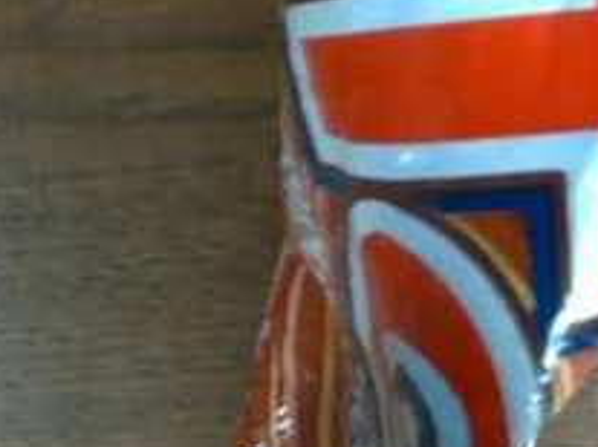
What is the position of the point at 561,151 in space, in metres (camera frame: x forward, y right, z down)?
(0.057, 0.016, -0.004)

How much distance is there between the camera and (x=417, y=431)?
0.066 m

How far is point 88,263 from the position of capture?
0.108 metres

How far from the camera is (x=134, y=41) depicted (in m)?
0.098

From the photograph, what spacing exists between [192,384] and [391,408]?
0.048 m

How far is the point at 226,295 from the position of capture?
0.106 m

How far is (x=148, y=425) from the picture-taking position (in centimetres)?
11.4

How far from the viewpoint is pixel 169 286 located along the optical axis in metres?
0.107

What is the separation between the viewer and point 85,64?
100 millimetres

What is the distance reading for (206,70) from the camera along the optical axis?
98 millimetres

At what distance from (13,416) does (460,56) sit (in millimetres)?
81

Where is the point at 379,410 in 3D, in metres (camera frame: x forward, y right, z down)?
(0.071, 0.006, 0.014)

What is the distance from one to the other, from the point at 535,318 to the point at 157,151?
0.177 feet

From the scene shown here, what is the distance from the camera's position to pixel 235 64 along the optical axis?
0.098 metres

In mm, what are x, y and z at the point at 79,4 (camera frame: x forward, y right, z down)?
(98, -22, -22)
